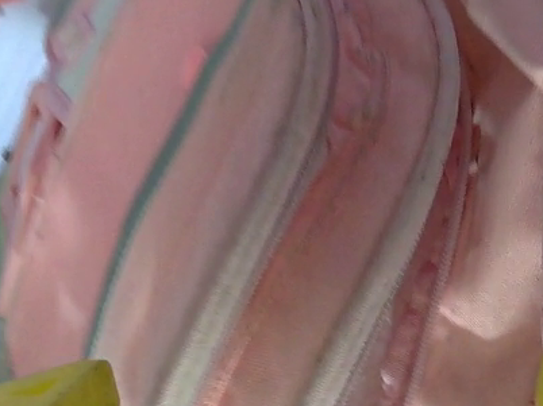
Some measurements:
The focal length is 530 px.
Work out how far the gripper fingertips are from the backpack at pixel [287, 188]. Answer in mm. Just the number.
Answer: 56
